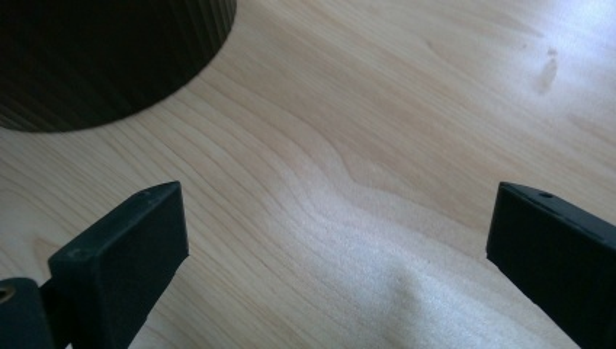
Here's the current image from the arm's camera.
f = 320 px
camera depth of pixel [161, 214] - 0.08 metres
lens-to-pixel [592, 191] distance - 0.16 metres
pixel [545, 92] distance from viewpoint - 0.18 metres
